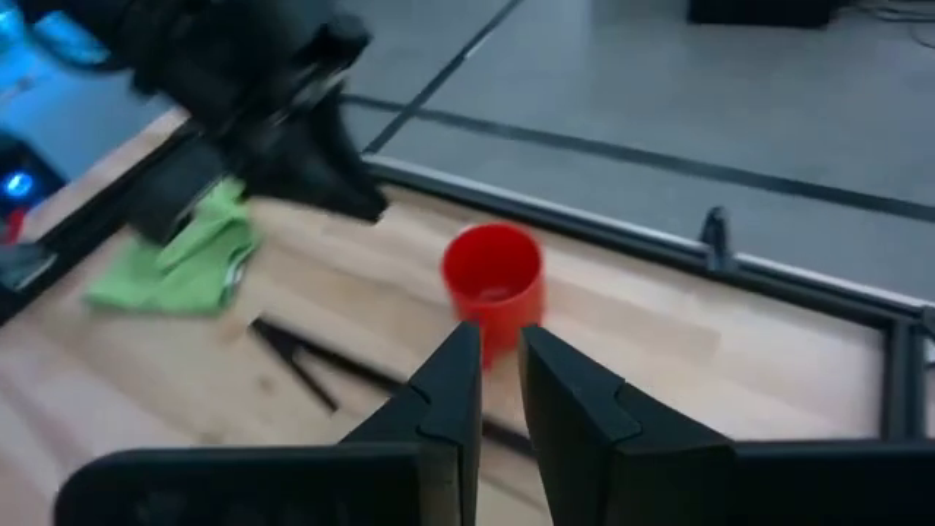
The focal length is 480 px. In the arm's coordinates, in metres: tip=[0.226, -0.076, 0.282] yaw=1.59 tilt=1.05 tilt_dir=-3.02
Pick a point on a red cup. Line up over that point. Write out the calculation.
Red cup: pixel (491, 260)
Going straight down, the gripper lands: below the image
Gap right in the image ≈ -0.033 m
Gap up in the image ≈ 0.233 m
Image right, in the arm's axes = (cos(yaw), sin(yaw)) = (cos(1.59), sin(1.59)) = (-0.019, 1.000)
Image up, in the arm's axes = (-sin(yaw), cos(yaw)) = (-1.000, -0.019)
Move = gap right × image right + gap up × image up = -0.033 × (-0.019, 1.000) + 0.233 × (-1.000, -0.019) = (-0.232, -0.037) m
New position = tip + move = (0.226, -0.076) + (-0.232, -0.037) = (-0.006, -0.113) m
Length of the move = √((-0.232)² + (-0.037)²) = 0.235 m
Already lined up (within 0.02 m)? 0.235 ≥ 0.02, so no
